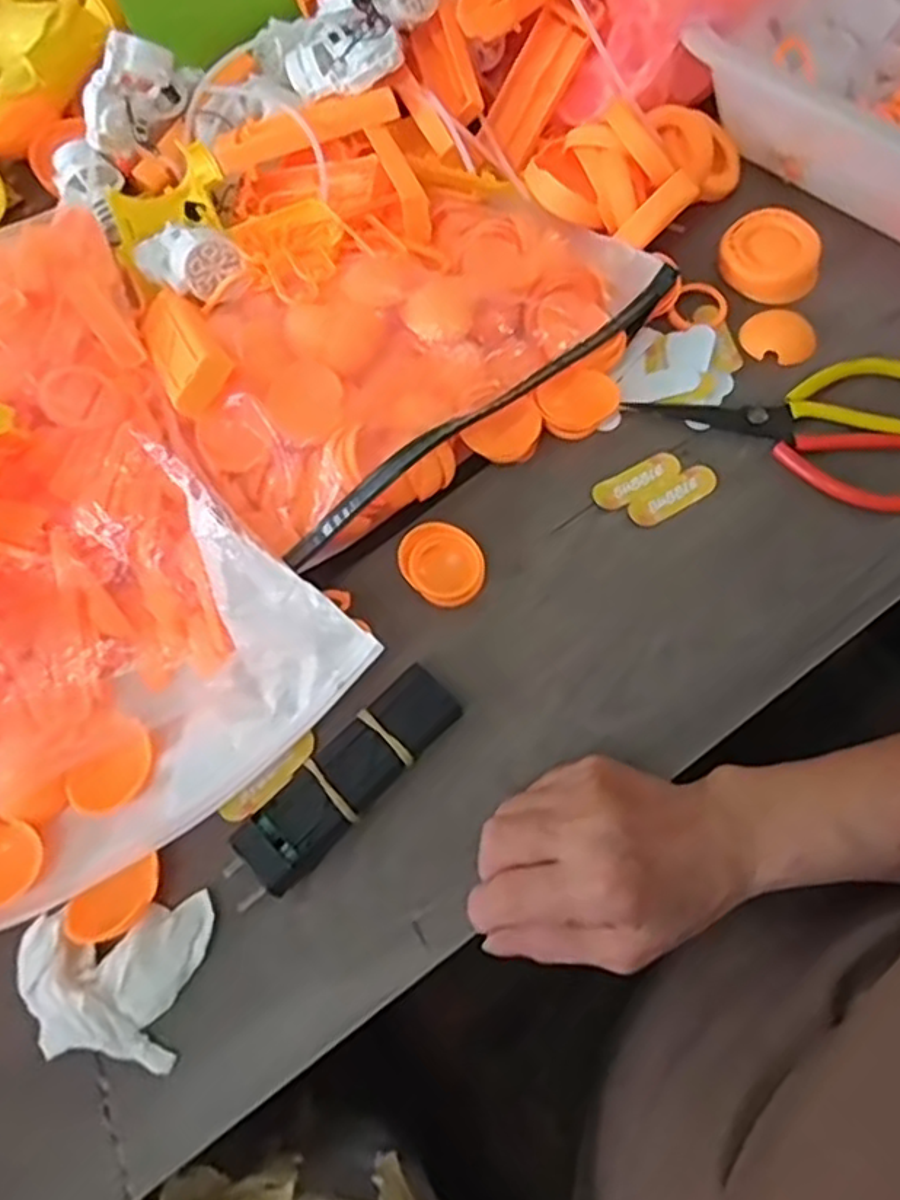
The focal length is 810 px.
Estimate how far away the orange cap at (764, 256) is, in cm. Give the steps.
Endpoints: (718, 256), (822, 256)
Actual size ~ 6.3 cm
Size in the image = 822 - 718 = 104 px
Distance = focal length * actual size / size in the image = 810 * 6.3 / 104 = 49.1 cm
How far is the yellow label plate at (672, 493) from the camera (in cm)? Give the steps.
Endpoints: (630, 521), (714, 471)
Actual size ~ 5.2 cm
Size in the image = sqrt((714 - 630)**2 + (521 - 471)**2) = 98 px
Distance = focal length * actual size / size in the image = 810 * 5.2 / 98 = 43.0 cm
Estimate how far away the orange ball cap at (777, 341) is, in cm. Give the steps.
Endpoints: (737, 339), (816, 339)
Actual size ~ 4.6 cm
Size in the image = 816 - 737 = 79 px
Distance = focal length * actual size / size in the image = 810 * 4.6 / 79 = 47.2 cm
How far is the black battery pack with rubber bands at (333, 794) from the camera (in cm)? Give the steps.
Endpoints: (252, 873), (446, 687)
Actual size ~ 12.0 cm
Size in the image = sqrt((446 - 252)**2 + (873 - 687)**2) = 269 px
Distance = focal length * actual size / size in the image = 810 * 12.0 / 269 = 36.1 cm
